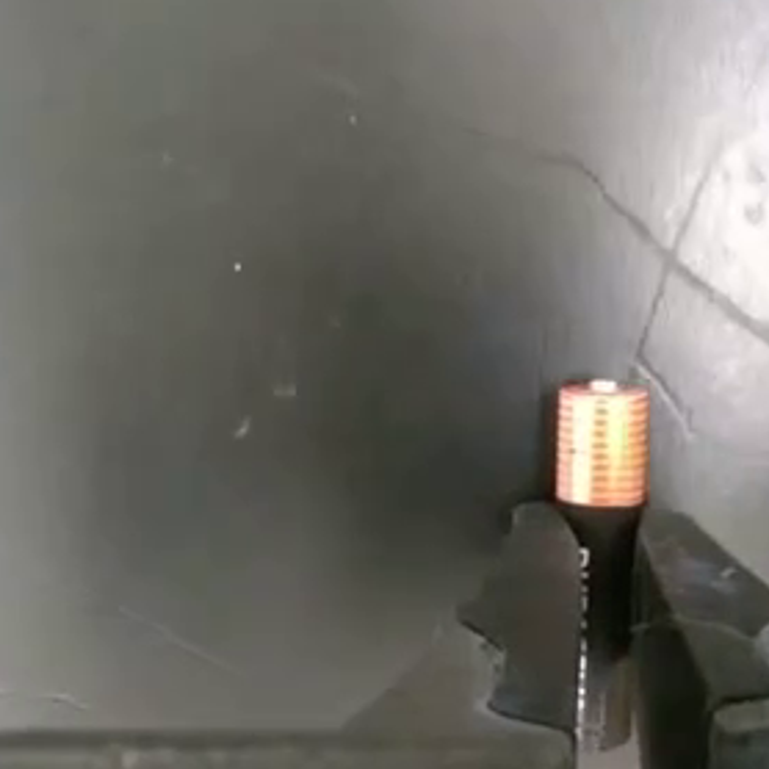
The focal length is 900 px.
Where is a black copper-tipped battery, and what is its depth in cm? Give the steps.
Pixel: (604, 408)
Endpoints: (603, 380), (603, 748)
Size in the image = 748 - 380 = 368 px
Physical size ≈ 3.8 cm
Distance = focal length × physical size / size in the image = 900 × 3.8 / 368 = 9.3 cm
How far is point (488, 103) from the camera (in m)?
0.095
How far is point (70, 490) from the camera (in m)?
0.101
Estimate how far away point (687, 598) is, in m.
0.078
